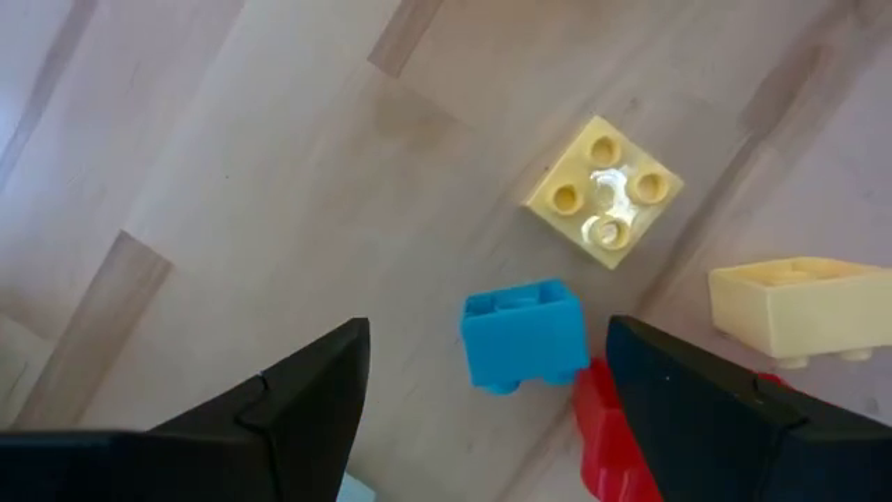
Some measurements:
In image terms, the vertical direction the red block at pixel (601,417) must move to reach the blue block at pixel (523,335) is up.
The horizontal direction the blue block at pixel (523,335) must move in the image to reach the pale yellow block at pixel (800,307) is right.
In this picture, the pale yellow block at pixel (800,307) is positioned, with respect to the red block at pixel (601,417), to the right.
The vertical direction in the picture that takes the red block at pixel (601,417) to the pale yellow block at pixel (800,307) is up.
